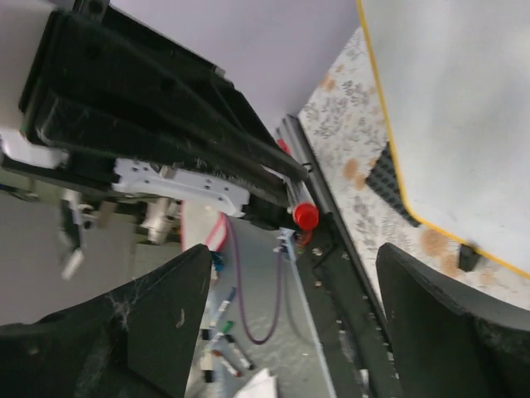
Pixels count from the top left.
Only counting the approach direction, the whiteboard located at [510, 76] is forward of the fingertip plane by 139 mm.
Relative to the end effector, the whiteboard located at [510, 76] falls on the right.
